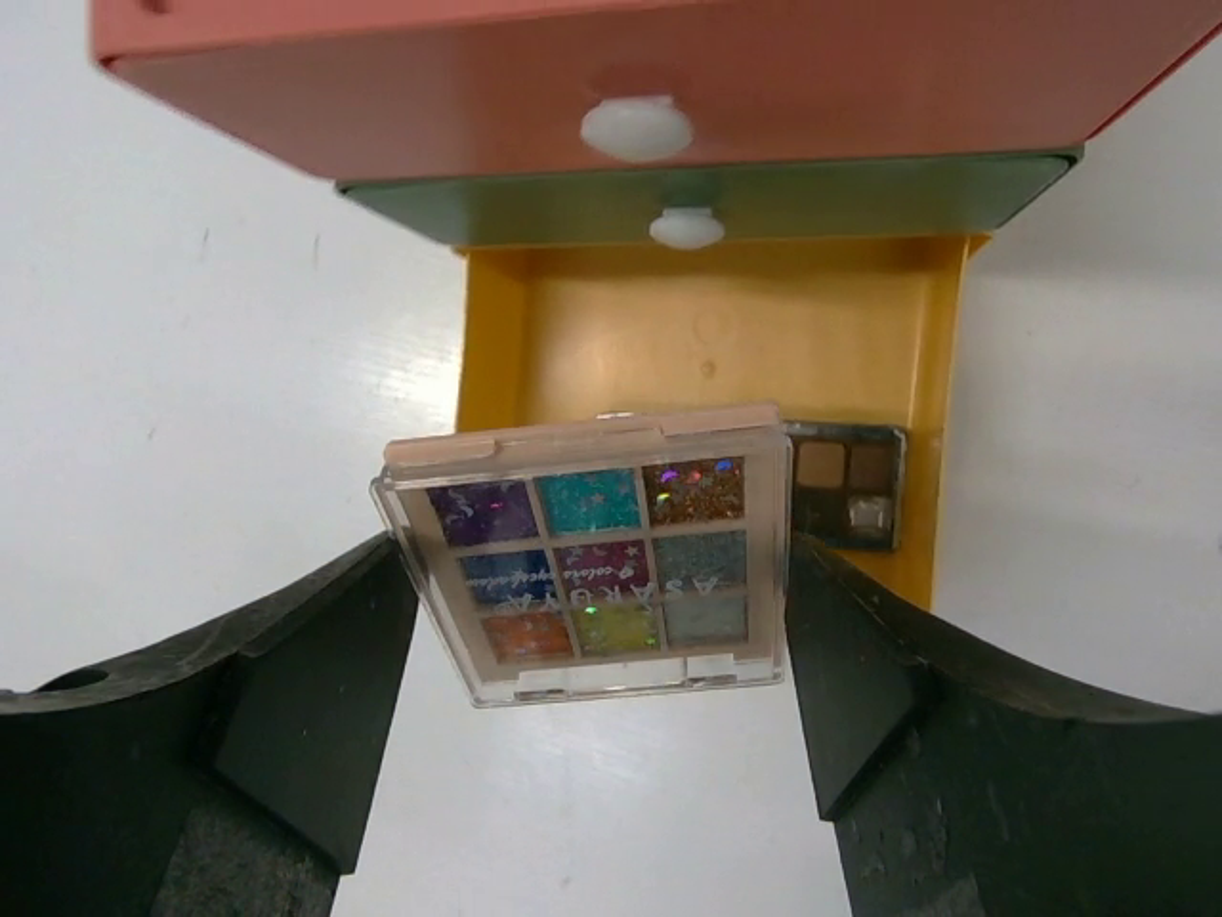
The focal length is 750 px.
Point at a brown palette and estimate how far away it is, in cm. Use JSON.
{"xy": [850, 478], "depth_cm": 31.2}
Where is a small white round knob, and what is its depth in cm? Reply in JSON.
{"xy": [636, 128], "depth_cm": 14.5}
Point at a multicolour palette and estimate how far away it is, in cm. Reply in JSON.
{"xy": [573, 507], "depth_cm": 14.4}
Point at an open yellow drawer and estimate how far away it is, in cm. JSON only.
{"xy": [707, 344], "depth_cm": 32.9}
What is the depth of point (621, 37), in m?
0.12
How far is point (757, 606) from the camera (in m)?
0.17
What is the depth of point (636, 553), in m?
0.15
